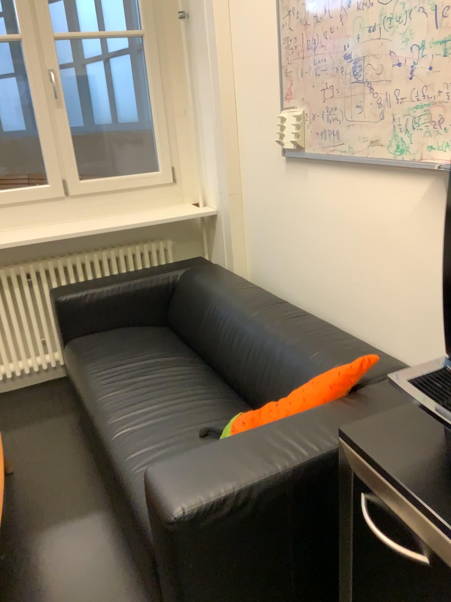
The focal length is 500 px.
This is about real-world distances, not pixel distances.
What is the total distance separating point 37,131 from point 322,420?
2.14 metres

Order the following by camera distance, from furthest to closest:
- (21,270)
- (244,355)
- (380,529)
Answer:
(21,270) → (244,355) → (380,529)

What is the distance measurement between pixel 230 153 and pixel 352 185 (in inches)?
34.9

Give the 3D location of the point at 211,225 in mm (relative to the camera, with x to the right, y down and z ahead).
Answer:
(-80, -417, 3049)

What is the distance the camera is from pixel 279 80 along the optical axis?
1864mm

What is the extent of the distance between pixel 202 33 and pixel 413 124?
1.57m

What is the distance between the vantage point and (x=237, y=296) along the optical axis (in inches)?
86.4

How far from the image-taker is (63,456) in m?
2.26

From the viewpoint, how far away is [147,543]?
139cm

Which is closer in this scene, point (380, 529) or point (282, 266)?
point (380, 529)

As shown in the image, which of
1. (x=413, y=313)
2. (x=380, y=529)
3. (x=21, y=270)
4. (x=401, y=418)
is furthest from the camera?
(x=21, y=270)

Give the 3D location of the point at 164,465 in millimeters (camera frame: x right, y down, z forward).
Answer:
(-141, 402, 1178)

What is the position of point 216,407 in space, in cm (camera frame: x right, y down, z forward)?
(-3, 41, 181)

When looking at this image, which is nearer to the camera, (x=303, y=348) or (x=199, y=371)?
(x=303, y=348)

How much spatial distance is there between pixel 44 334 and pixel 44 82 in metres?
1.30

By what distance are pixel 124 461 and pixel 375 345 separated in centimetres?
89

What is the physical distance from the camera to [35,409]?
8.74 feet

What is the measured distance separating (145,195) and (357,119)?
1670 millimetres

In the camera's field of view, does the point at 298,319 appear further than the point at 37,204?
No

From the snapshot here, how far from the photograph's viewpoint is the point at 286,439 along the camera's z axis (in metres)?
1.23

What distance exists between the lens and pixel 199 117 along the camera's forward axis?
8.86 feet

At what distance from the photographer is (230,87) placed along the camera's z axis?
2.26 meters

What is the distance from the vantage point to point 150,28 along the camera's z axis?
271cm
